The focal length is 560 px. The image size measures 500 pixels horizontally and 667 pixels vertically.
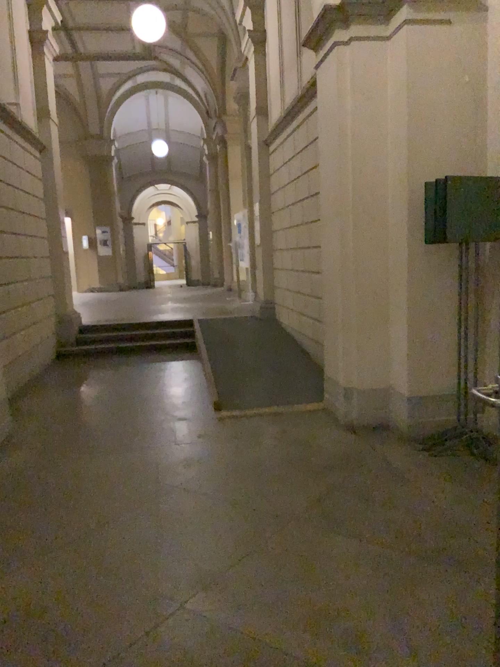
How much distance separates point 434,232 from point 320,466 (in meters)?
1.71

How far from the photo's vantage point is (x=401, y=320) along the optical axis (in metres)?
3.96

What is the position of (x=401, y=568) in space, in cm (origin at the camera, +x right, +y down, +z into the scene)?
(66, 105, 242)

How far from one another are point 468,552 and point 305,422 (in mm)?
2100

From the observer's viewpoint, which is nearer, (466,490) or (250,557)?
(250,557)

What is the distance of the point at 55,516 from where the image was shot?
9.95ft

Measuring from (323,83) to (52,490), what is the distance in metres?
3.38

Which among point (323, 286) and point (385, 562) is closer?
point (385, 562)

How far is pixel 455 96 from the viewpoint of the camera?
12.3 ft

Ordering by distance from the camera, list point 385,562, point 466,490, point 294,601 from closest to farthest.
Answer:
point 294,601 < point 385,562 < point 466,490

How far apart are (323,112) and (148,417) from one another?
9.34 feet

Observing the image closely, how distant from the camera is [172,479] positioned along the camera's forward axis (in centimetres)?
347

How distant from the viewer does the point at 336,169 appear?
4.14 metres

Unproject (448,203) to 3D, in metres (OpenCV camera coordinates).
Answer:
(1.25, -0.77, 3.50)

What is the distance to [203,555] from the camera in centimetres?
259

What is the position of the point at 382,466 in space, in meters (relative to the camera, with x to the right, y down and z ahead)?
(0.86, 0.90, 3.56)

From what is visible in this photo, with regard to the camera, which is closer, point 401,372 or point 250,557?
point 250,557

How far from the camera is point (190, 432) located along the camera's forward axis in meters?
4.36

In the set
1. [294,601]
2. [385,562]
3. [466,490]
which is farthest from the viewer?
[466,490]

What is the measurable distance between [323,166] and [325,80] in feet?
2.03

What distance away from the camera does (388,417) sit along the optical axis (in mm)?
4234

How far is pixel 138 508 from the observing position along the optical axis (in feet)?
10.1

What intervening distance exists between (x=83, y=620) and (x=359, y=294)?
115 inches
